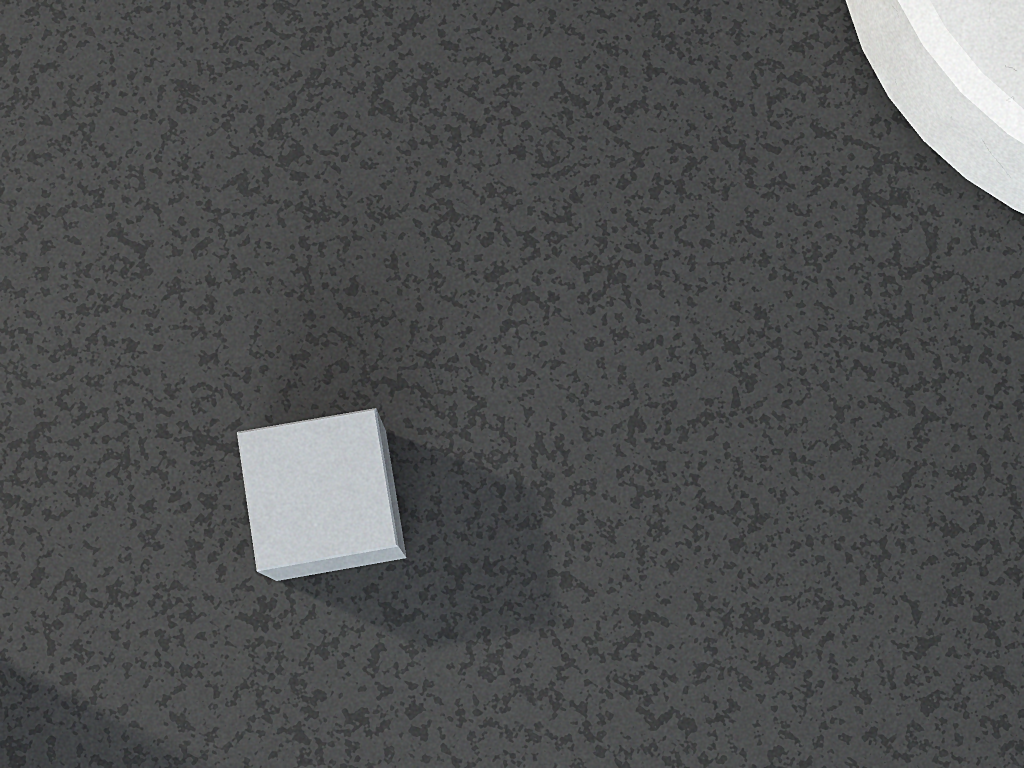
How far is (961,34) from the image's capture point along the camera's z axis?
0.981ft

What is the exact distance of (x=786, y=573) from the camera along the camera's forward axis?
31.2 centimetres

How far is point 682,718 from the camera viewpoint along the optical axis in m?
0.306

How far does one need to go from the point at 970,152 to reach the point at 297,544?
0.528 feet

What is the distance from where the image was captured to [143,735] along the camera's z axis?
0.305 meters

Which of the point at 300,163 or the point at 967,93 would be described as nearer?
the point at 967,93

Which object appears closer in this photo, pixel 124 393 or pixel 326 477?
pixel 326 477

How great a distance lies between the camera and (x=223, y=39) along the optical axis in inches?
13.16

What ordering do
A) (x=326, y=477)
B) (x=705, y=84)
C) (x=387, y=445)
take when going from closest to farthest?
(x=326, y=477)
(x=387, y=445)
(x=705, y=84)

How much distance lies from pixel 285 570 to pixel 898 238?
149 mm

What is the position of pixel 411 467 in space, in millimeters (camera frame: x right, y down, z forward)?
(-21, 18, 316)

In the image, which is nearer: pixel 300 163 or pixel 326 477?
pixel 326 477

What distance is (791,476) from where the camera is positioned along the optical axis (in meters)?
0.316

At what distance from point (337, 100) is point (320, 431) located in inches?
3.27

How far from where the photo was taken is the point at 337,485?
0.944 feet

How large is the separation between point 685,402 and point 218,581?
0.105 metres

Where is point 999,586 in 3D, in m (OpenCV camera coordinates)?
(0.101, 0.042, 0.312)

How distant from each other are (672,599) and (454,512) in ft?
0.160

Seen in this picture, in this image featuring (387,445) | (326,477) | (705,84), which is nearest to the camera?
(326,477)

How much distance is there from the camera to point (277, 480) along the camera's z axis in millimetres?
288

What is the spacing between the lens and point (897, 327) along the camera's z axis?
32.3 centimetres

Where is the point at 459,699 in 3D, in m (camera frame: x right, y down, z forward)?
(-0.011, 0.064, 0.307)

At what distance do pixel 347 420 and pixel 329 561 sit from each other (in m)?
0.027
